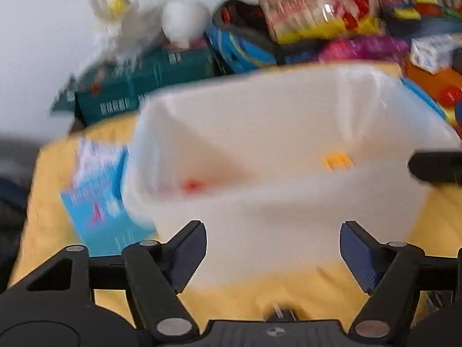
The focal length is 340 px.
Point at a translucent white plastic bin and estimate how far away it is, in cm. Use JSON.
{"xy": [256, 137], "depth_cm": 40.0}
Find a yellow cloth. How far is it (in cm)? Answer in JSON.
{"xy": [453, 218], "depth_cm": 35.3}
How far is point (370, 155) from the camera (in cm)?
40.9
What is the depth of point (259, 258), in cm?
29.0
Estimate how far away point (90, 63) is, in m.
0.554
